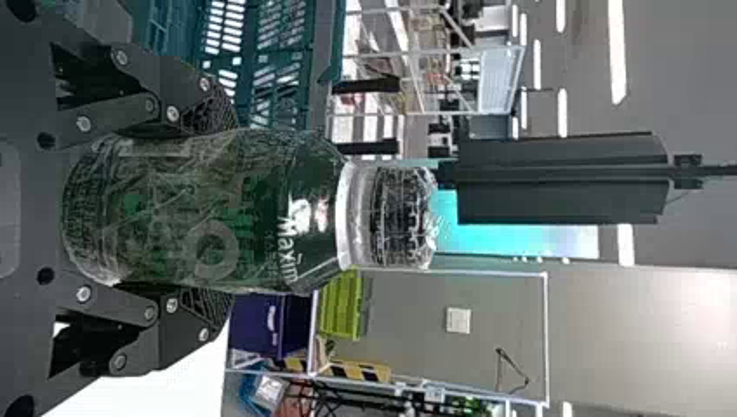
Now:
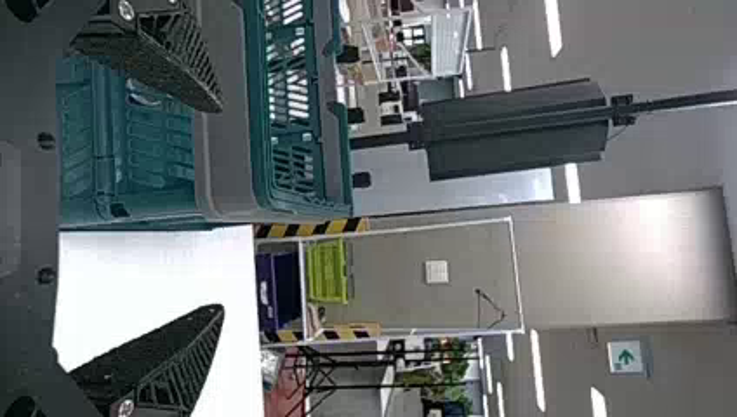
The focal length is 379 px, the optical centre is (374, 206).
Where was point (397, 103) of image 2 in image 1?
[446, 135]
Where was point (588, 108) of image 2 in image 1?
[646, 165]
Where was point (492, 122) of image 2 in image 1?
[532, 170]
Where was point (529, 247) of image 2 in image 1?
[565, 309]
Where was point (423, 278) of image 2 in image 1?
[442, 326]
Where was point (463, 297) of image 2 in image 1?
[482, 355]
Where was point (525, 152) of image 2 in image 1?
[568, 206]
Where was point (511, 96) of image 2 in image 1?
[558, 143]
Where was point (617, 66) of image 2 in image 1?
[688, 121]
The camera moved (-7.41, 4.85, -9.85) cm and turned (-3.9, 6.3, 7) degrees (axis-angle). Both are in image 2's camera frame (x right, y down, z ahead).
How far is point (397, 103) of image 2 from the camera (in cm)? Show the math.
In image 1: (446, 135)
Lens distortion: small
Without the rotation = (446, 135) rotated by (3.9, -6.3, -7) degrees = (394, 103)
Disparity in x = 394 - 397 = -3 px, too small to triangulate
Depth ≈ 847.5 cm
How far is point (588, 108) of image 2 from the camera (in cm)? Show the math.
In image 1: (646, 165)
Lens distortion: small
Without the rotation = (646, 165) rotated by (3.9, -6.3, -7) degrees = (582, 114)
Disparity in x = 582 - 588 = -6 px, too small to triangulate
Depth ≈ 139.4 cm
